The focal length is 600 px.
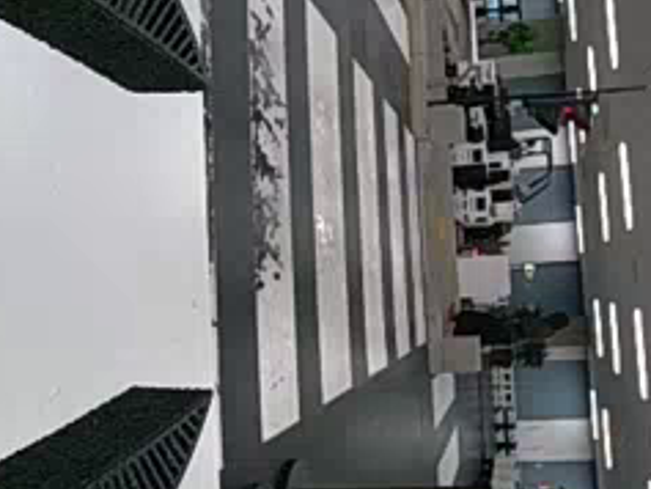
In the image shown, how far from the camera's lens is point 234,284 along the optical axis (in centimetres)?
235.5

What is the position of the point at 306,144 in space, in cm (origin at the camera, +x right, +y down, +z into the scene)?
(-8.9, -52.7, 318.4)

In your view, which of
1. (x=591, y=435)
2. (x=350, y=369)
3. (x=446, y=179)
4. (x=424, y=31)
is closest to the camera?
(x=350, y=369)

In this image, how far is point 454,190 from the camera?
891.5cm

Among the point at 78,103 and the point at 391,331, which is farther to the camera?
the point at 391,331

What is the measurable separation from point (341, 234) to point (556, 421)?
1113.9 centimetres

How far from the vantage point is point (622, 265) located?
8687mm

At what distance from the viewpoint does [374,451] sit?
4.092m

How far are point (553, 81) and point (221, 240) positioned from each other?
12.142m

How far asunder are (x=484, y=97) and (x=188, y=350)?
28.505 feet

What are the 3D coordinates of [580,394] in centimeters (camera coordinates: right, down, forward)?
(567.3, 335.3, 1260.6)

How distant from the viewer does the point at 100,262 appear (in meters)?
0.503

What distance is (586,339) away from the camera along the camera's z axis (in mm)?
12648

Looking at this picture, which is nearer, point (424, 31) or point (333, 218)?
point (333, 218)

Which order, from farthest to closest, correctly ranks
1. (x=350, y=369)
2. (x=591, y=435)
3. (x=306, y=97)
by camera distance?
(x=591, y=435) > (x=350, y=369) > (x=306, y=97)

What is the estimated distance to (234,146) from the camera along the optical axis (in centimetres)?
243.0

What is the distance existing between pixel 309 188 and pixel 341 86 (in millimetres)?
1028

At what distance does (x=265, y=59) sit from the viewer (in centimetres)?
275.8

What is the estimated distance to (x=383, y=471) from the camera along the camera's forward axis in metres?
4.218

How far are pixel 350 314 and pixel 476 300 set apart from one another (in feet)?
17.943

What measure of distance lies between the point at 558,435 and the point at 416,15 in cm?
1007.6

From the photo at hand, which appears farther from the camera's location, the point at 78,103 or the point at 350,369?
the point at 350,369

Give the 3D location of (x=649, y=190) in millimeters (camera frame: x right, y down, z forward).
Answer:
(3877, -643, 6637)
